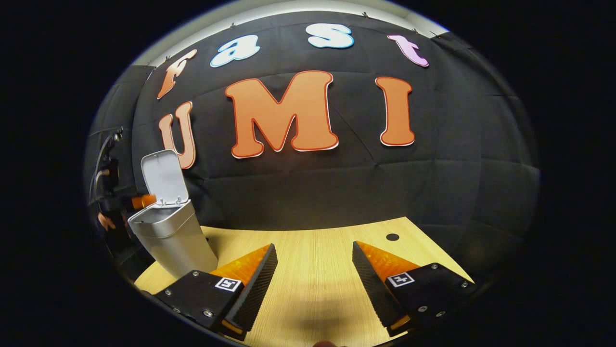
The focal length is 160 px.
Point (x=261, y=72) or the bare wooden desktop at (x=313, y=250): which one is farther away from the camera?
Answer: The bare wooden desktop at (x=313, y=250)
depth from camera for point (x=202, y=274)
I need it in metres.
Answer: 0.064 metres
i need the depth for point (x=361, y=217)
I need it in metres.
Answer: 0.647 metres
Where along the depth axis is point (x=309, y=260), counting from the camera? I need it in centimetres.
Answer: 48.2 centimetres
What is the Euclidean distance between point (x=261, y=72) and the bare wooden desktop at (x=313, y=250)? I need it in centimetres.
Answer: 77.5 centimetres
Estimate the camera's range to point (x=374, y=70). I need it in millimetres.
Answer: 417 millimetres
